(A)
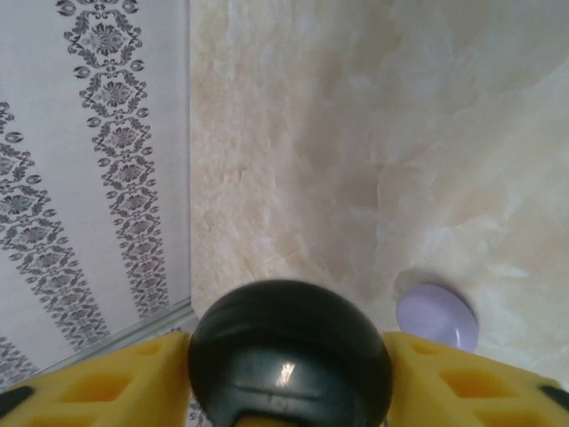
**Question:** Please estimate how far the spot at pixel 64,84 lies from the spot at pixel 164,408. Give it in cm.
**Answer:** 37.6

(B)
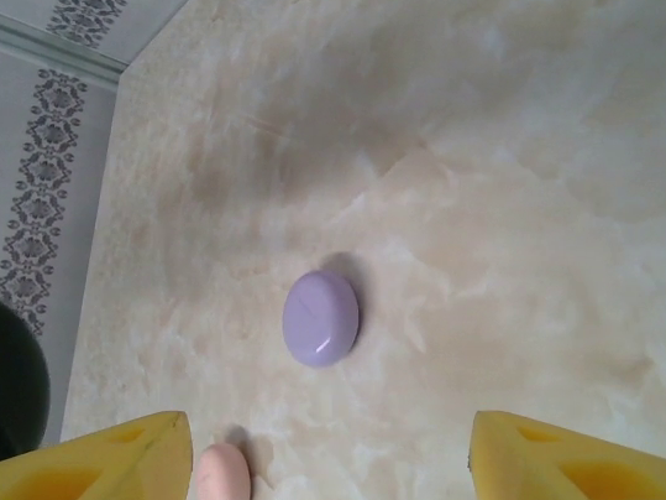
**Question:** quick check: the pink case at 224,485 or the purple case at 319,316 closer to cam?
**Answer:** purple case

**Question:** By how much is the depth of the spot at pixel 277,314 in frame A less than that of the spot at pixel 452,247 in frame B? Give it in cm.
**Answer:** 13.1

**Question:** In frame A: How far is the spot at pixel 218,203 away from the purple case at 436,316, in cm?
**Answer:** 31.1

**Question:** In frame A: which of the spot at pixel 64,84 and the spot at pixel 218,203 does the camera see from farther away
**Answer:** spot at pixel 218,203

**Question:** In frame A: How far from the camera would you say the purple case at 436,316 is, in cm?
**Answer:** 19.5

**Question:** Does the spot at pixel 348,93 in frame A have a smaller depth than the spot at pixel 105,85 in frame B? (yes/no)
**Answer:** Yes

